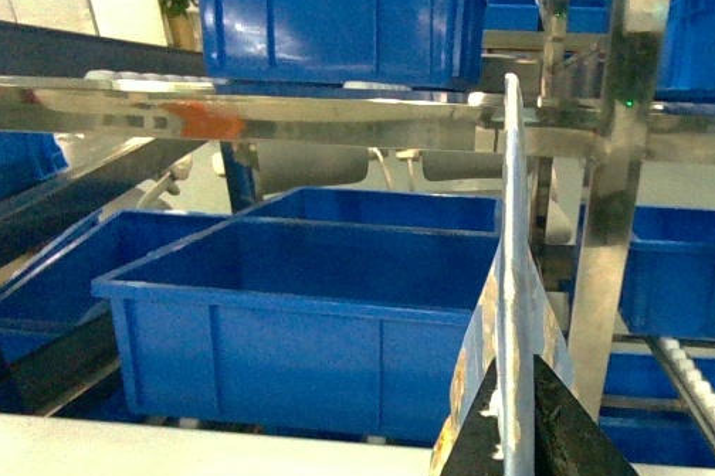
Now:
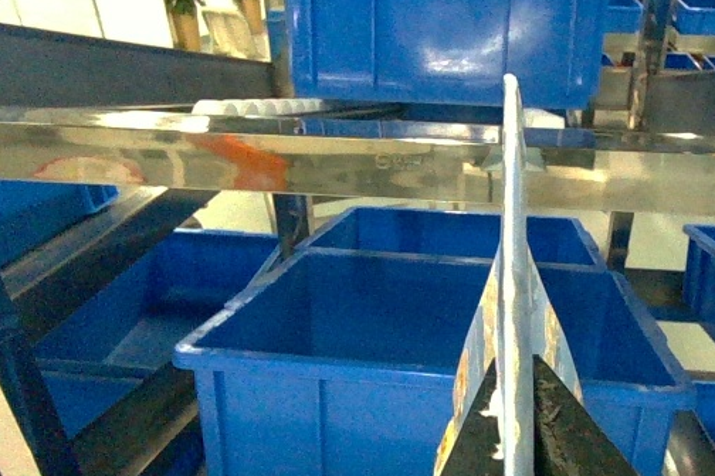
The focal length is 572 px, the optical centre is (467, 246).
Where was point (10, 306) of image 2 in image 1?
out of view
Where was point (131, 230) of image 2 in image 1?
[74, 195]
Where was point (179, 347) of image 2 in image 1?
[99, 280]
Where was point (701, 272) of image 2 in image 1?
hidden
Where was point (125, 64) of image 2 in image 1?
[63, 50]
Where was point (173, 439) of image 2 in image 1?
[109, 375]
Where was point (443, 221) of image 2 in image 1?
[378, 198]
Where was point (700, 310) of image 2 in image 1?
hidden
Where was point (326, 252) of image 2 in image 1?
[255, 220]
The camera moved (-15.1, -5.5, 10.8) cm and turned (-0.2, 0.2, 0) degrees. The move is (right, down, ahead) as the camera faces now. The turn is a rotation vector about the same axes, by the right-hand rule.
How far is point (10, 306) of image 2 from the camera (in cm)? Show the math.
Match in image 1: out of view, so can't triangulate
Depth by eye ≈ 46.2 cm
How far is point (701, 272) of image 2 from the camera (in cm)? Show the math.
Match in image 1: hidden, so can't triangulate
Depth by eye ≈ 105.4 cm
